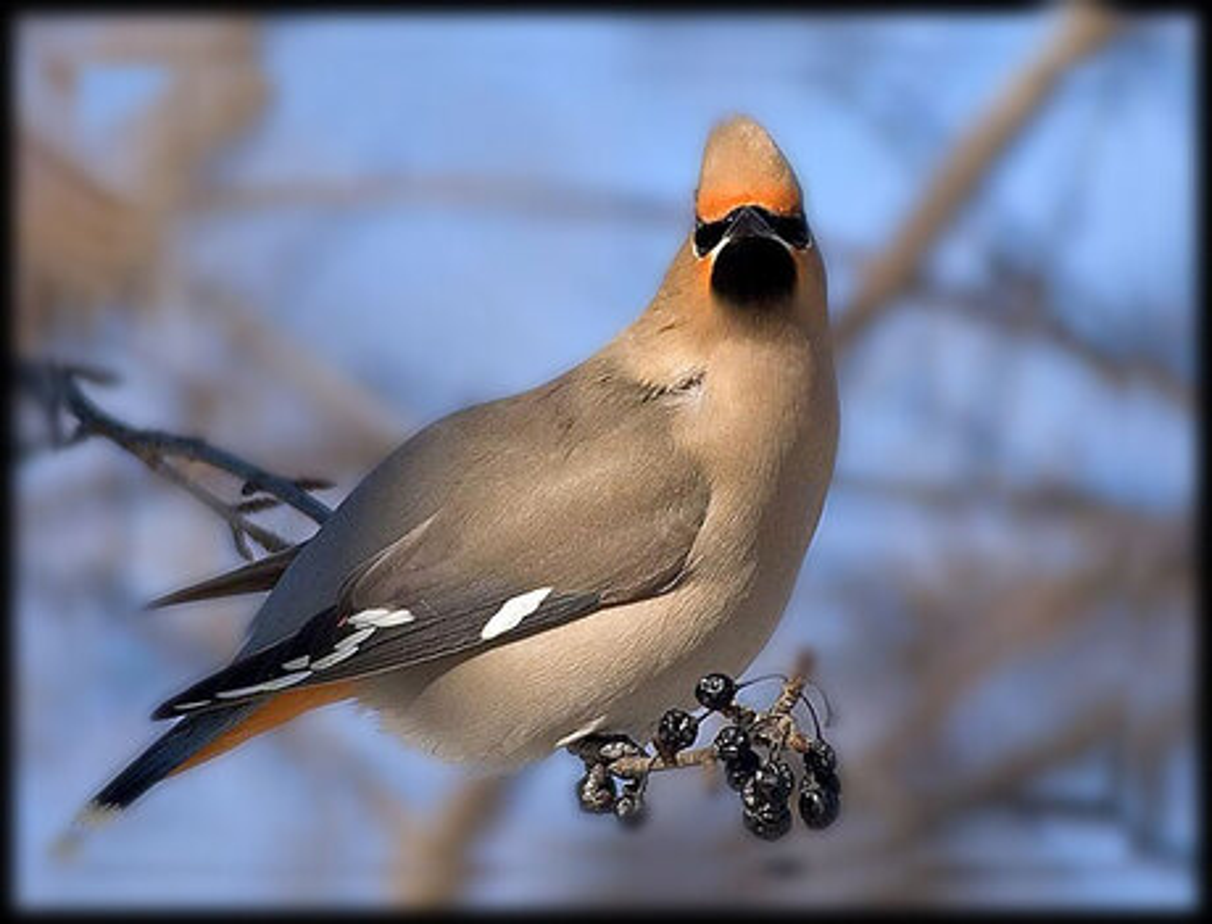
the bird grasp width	3 inches
